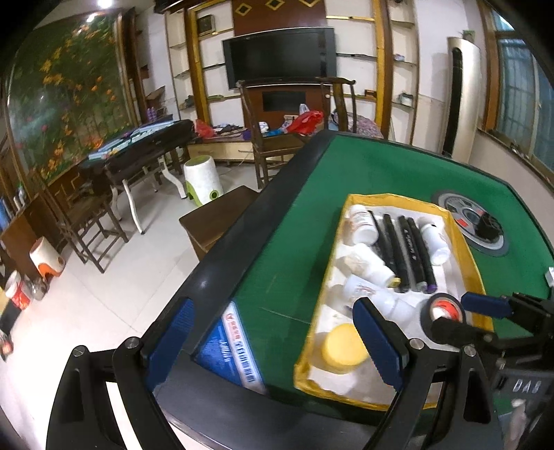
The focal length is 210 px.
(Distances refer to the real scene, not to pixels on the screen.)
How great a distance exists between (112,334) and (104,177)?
3.324 feet

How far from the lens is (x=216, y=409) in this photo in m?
0.14

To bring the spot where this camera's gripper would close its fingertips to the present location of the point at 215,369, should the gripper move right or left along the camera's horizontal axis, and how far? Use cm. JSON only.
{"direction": "left", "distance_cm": 5.6}

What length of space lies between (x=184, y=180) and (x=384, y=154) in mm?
2017

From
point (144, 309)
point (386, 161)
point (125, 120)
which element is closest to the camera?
point (386, 161)

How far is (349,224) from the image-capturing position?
288 millimetres

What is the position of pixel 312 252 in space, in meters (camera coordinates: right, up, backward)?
(0.052, -0.019, -0.283)

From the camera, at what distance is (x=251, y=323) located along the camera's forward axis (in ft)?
0.69

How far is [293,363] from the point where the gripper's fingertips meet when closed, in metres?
0.10

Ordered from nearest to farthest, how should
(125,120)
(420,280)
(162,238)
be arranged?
(420,280) → (162,238) → (125,120)

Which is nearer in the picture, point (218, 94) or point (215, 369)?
point (215, 369)

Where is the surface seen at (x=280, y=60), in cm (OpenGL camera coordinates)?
(6.8, 187.4, -165.8)

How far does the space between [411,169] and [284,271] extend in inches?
19.26

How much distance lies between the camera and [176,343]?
80 mm

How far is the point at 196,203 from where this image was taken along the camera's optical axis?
184.2 cm

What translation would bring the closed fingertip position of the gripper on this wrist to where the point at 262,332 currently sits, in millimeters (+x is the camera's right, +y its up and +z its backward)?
(-11, -62, -73)

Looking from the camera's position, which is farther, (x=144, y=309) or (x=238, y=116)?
(x=238, y=116)

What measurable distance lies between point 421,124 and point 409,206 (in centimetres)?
225.8

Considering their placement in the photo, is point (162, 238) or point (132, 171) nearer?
point (132, 171)

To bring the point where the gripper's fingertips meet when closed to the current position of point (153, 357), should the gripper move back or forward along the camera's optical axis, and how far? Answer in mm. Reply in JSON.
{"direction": "back", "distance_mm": 71}

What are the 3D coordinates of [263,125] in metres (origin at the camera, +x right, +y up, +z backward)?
(-0.122, 1.311, -2.226)

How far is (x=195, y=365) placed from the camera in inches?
6.64

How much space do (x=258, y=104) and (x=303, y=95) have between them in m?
0.56

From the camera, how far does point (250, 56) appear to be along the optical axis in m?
1.70

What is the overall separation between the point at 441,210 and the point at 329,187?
0.23 m

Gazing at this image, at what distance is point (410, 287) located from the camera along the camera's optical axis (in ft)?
0.69

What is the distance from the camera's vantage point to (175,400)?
138mm
